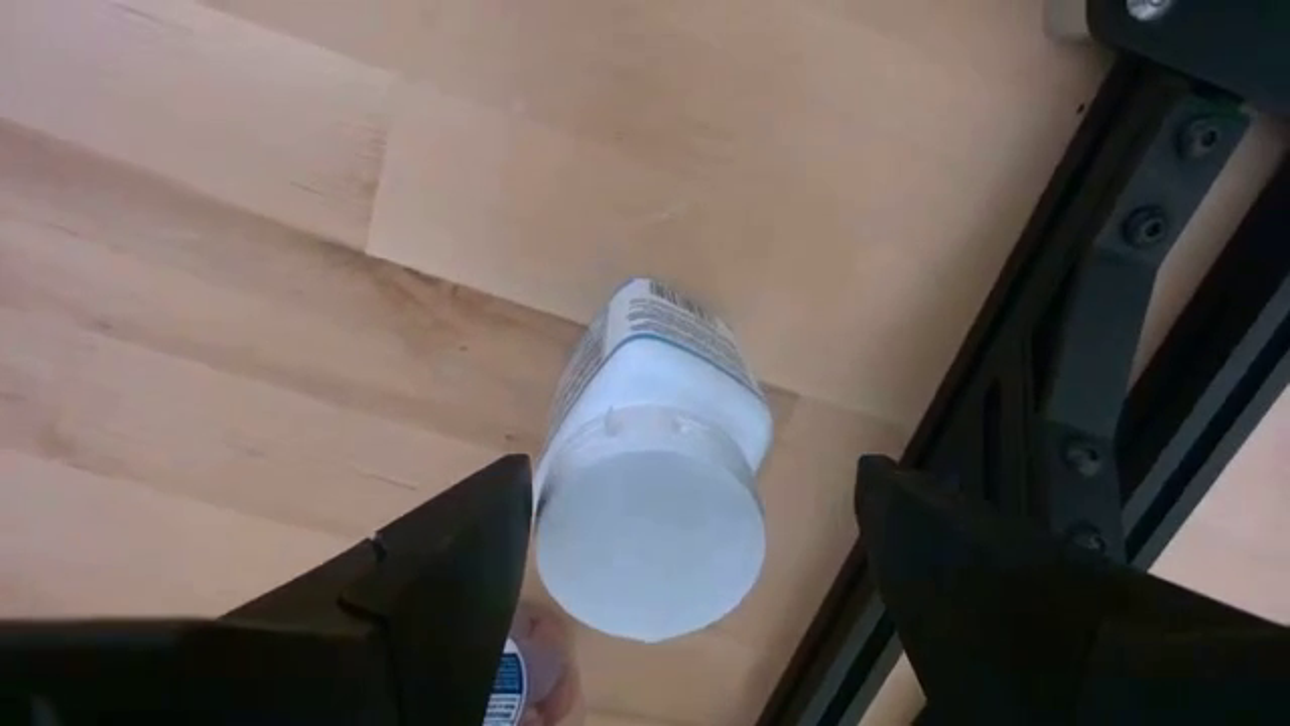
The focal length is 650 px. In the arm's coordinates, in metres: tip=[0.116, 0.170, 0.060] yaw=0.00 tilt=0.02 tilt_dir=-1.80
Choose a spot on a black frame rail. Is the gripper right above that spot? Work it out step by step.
Black frame rail: pixel (1049, 422)
Where the gripper would land: (702, 480)
Offset right in the image ≈ 0.081 m
Offset up in the image ≈ -0.007 m (measured in the arm's xy plane; from this camera angle, the point appears above the landing spot)
Image right, in the arm's axes = (cos(yaw), sin(yaw)) = (cos(0.00), sin(0.00)) = (1.000, 0.000)
Image up, in the arm's axes = (-sin(yaw), cos(yaw)) = (0.000, 1.000)
Move = offset right * image right + offset up * image up = 0.081 * (1.000, 0.000) + (-0.007) * (0.000, 1.000) = (0.081, -0.007) m
Goal = tip + move = (0.116, 0.170) + (0.081, -0.007) = (0.197, 0.163) m
Length of the move = sqrt(0.081^2 + (-0.007)^2) = 0.081 m
Lined up (within 0.02 m)? 0.081 >= 0.02, so no
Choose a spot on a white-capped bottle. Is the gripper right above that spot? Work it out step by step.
White-capped bottle: pixel (650, 485)
Where the gripper would land: (702, 480)
Offset right in the image ≈ -0.009 m
Offset up in the image ≈ 0.002 m
Image right, in the arm's axes = (cos(yaw), sin(yaw)) = (cos(0.00), sin(0.00)) = (1.000, 0.000)
Image up, in the arm's axes = (-sin(yaw), cos(yaw)) = (0.000, 1.000)
Move = offset right * image right + offset up * image up = -0.009 * (1.000, 0.000) + 0.002 * (0.000, 1.000) = (-0.009, 0.002) m
Goal = tip + move = (0.116, 0.170) + (-0.009, 0.002) = (0.107, 0.172) m
Length of the move = sqrt((-0.009)^2 + 0.002^2) = 0.009 m
Lined up (within 0.02 m)? 0.009 < 0.02, so yes
